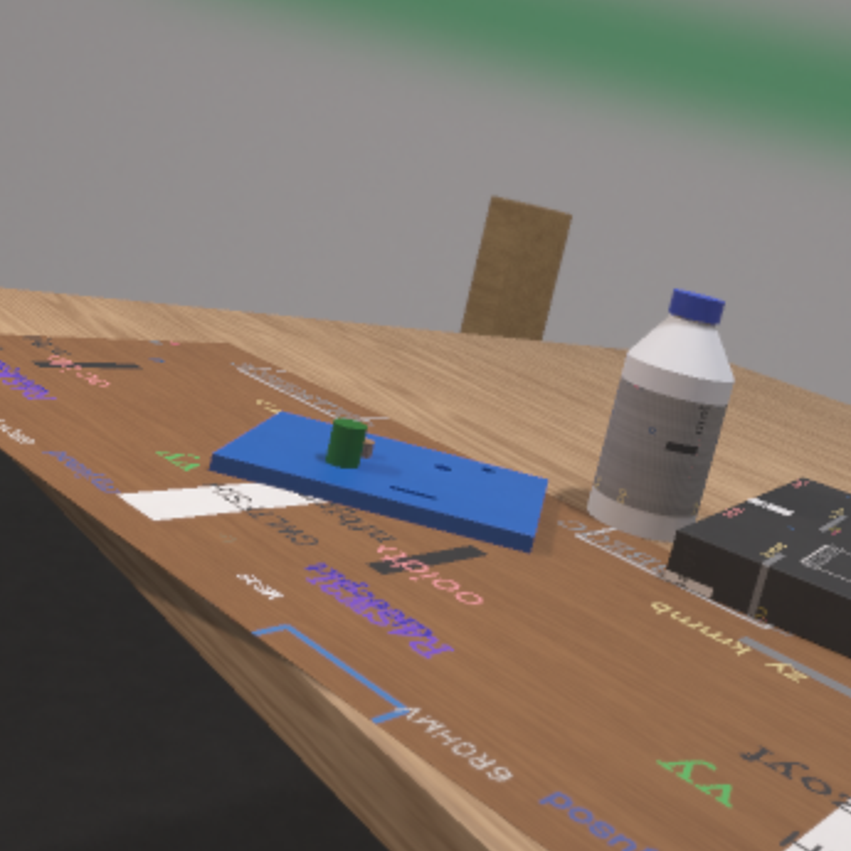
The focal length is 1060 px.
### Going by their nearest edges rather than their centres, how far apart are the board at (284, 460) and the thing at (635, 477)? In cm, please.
2.6 cm.

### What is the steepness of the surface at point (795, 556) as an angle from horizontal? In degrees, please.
0°.

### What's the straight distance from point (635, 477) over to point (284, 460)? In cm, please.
19.0 cm.

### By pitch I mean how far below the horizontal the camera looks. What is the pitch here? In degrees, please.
14°.

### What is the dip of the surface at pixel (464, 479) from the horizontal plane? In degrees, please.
0°.

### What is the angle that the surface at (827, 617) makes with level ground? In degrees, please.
90°.

